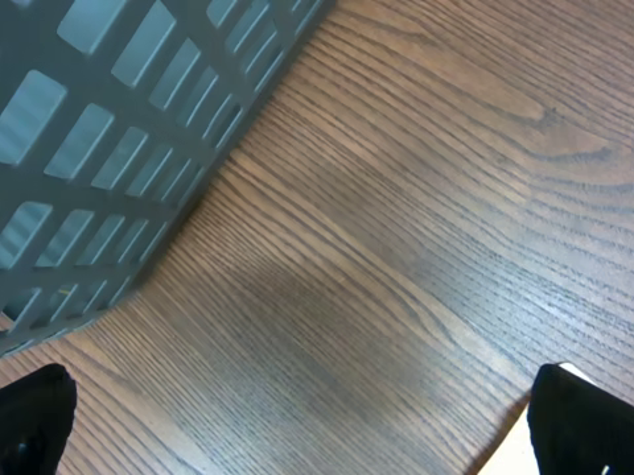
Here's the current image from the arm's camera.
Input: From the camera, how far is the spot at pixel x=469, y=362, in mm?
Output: 241 millimeters.
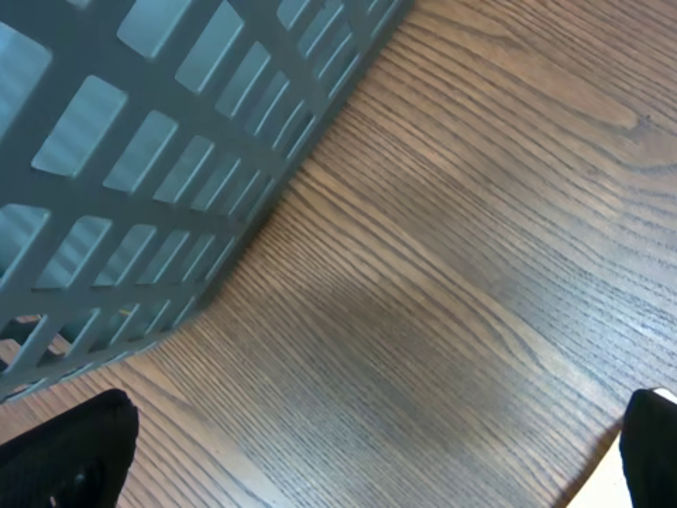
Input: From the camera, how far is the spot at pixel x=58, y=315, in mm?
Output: 151 millimeters.
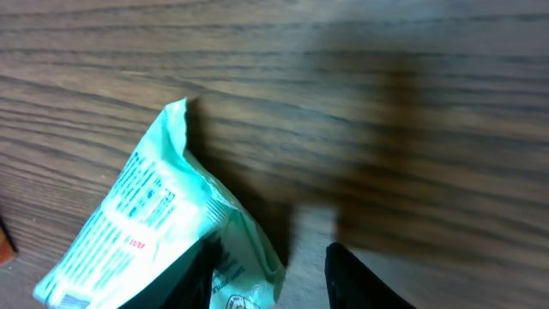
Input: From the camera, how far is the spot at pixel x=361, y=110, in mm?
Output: 88 millimeters.
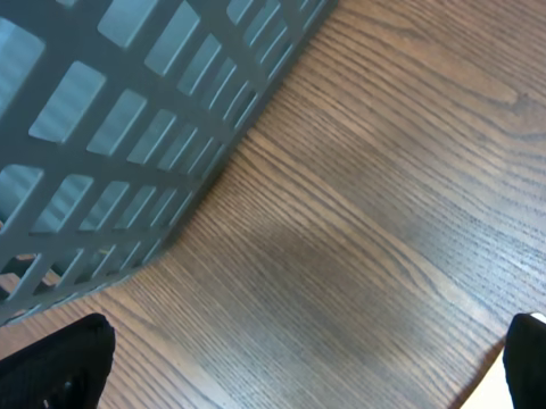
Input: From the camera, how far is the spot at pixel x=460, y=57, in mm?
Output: 241 millimeters.
